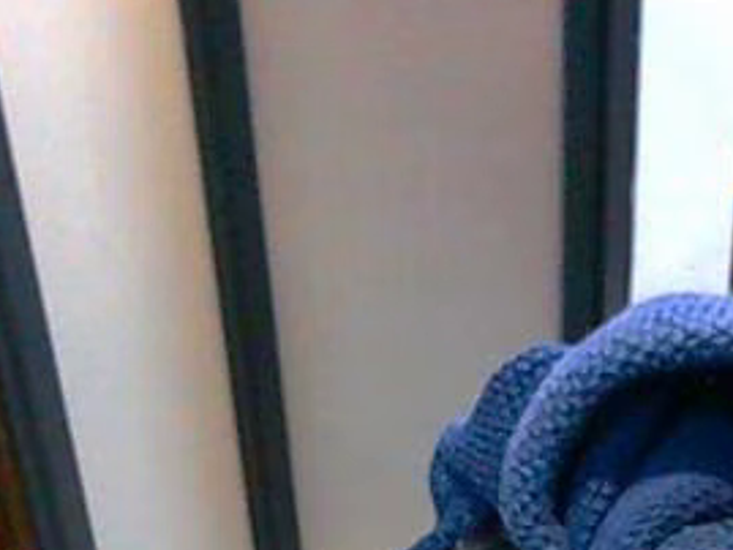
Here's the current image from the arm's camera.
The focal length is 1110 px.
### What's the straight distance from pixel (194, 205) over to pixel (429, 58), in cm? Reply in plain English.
The distance separating pixel (194, 205) and pixel (429, 58) is roughly 21.2 cm.

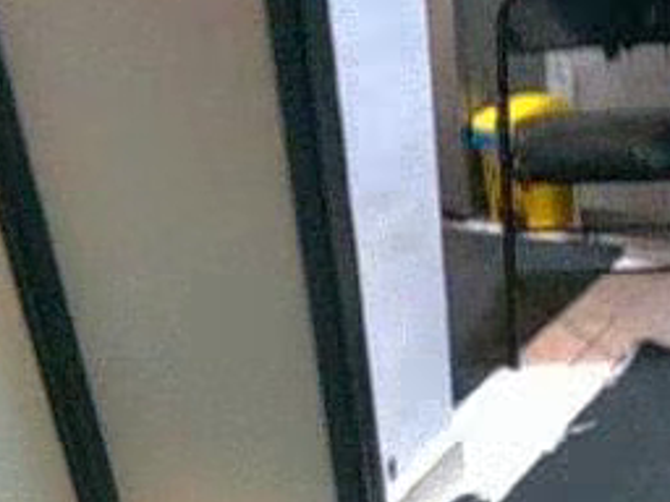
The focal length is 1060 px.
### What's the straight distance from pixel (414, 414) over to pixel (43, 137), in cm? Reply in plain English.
The distance separating pixel (414, 414) and pixel (43, 137) is roughly 58.2 cm.

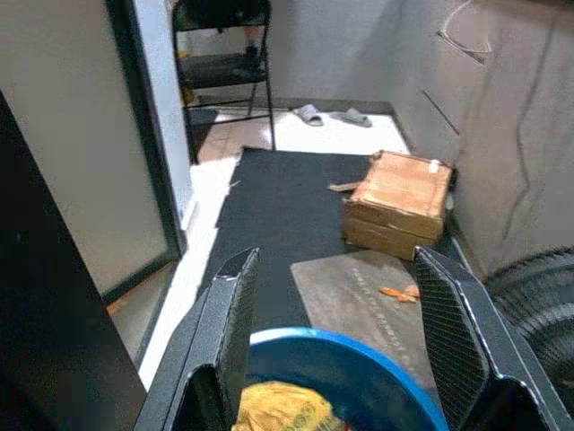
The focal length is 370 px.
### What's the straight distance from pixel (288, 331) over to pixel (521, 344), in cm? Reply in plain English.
The distance separating pixel (288, 331) and pixel (521, 344) is roughly 37.3 cm.

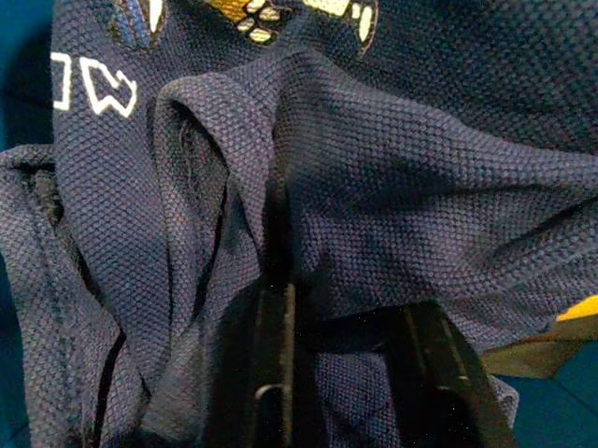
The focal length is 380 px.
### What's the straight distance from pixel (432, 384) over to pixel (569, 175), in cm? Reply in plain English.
The distance separating pixel (432, 384) and pixel (569, 175) is roughly 4.2 cm.

